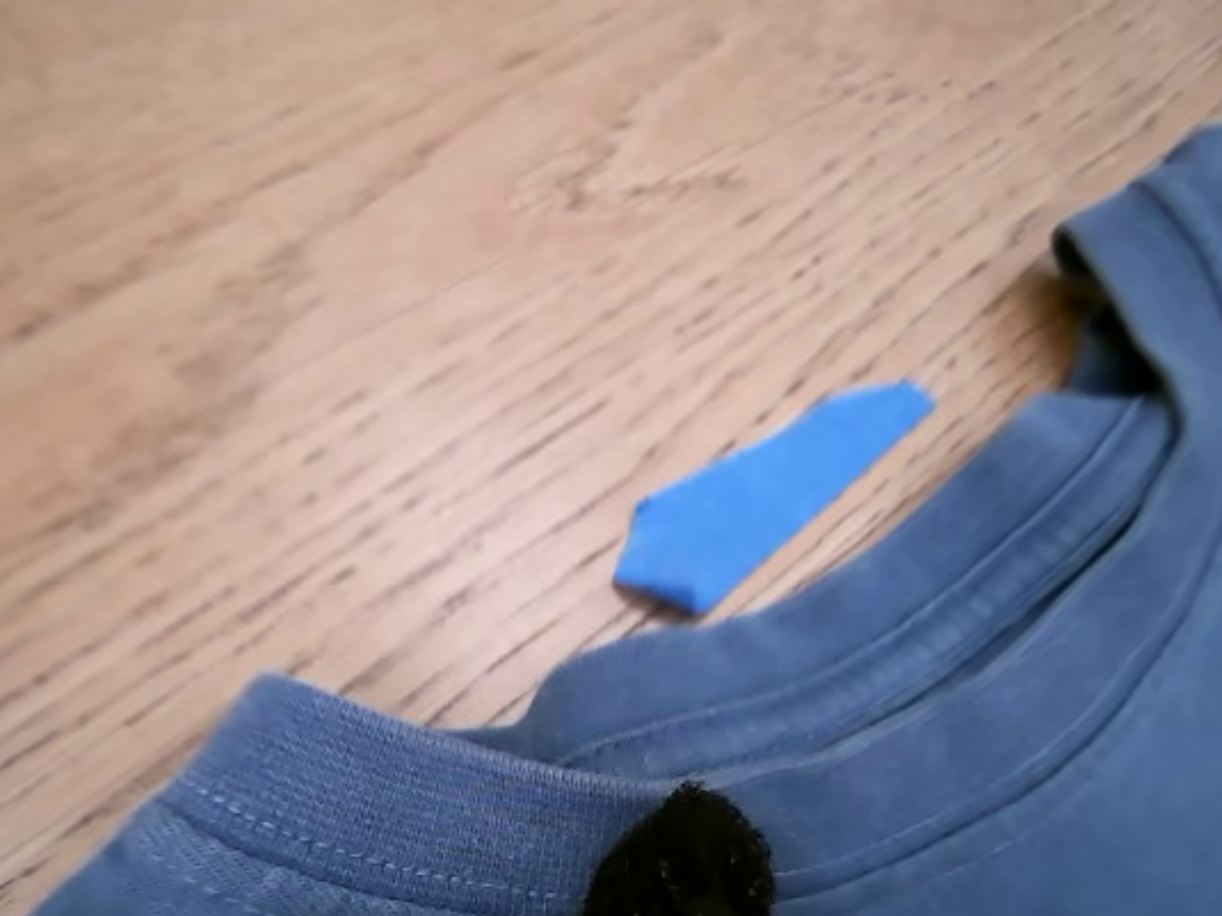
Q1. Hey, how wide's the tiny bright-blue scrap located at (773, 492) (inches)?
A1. 0.7 inches.

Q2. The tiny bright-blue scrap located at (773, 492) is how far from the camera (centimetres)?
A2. 13.3 centimetres.

